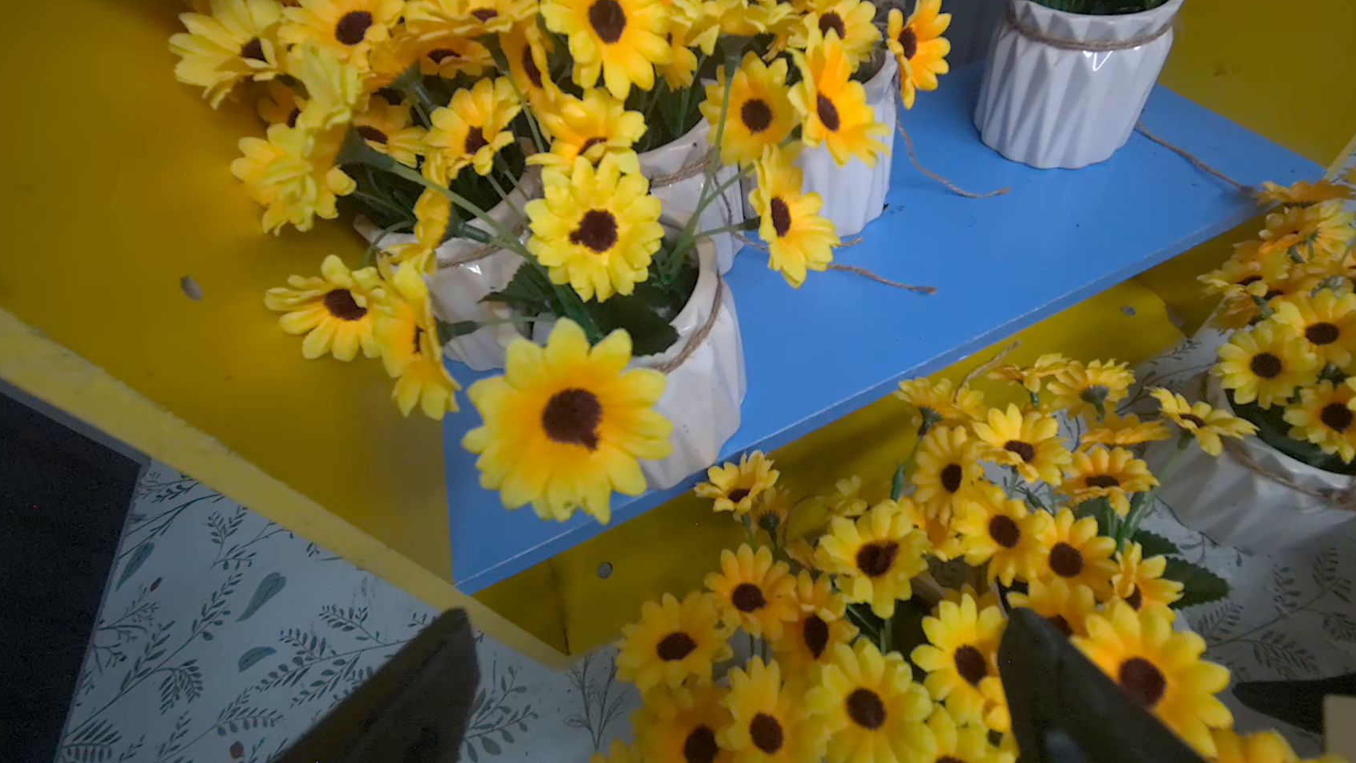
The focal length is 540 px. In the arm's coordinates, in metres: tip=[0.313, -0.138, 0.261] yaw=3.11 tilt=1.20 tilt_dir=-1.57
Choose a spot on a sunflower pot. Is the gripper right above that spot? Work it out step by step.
Sunflower pot: at (1071, 69)
Going straight down, the gripper lands at: (766, 724)
Error right in the image ≈ 0.179 m
Error up in the image ≈ 0.260 m
Image right, in the arm's axes = (cos(yaw), sin(yaw)) = (cos(3.11), sin(3.11)) = (-1.000, 0.032)
Image up, in the arm's axes = (-sin(yaw), cos(yaw)) = (-0.032, -1.000)
Move = error right · image right + error up · image up = 0.179 · (-1.000, 0.032) + 0.260 · (-0.032, -1.000) = (-0.187, -0.254) m
Target = tip + move = (0.313, -0.138) + (-0.187, -0.254) = (0.126, -0.392) m
Distance to move = √((-0.187)² + (-0.254)²) = 0.315 m
Lined up (within 0.02 m)? 0.315 ≥ 0.02, so no
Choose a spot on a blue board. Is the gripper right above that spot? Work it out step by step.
Blue board: at (1018, 253)
Going straight down, the gripper lands at: (766, 724)
Error right in the image ≈ 0.145 m
Error up in the image ≈ 0.195 m
Image right, in the arm's axes = (cos(yaw), sin(yaw)) = (cos(3.11), sin(3.11)) = (-1.000, 0.032)
Image up, in the arm's axes = (-sin(yaw), cos(yaw)) = (-0.032, -1.000)
Move = error right · image right + error up · image up = 0.145 · (-1.000, 0.032) + 0.195 · (-0.032, -1.000) = (-0.151, -0.190) m
Target = tip + move = (0.313, -0.138) + (-0.151, -0.190) = (0.162, -0.328) m
Distance to move = √((-0.151)² + (-0.190)²) = 0.243 m
Lined up (within 0.02 m)? 0.243 ≥ 0.02, so no
